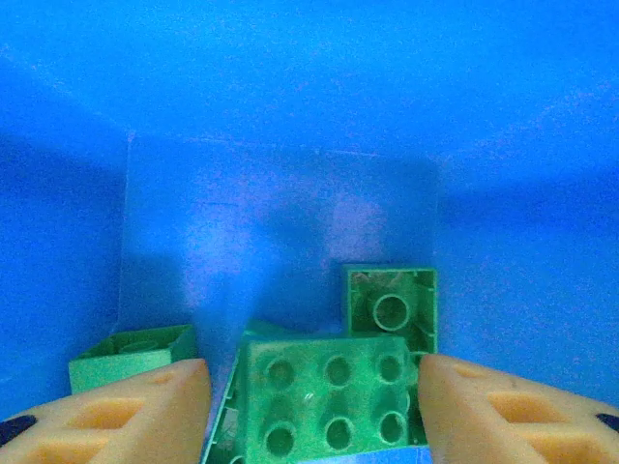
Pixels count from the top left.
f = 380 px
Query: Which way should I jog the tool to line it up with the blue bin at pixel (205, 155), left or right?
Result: left
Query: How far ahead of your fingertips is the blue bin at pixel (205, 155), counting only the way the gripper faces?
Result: 2.9 in
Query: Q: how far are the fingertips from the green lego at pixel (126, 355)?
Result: 2.5 in
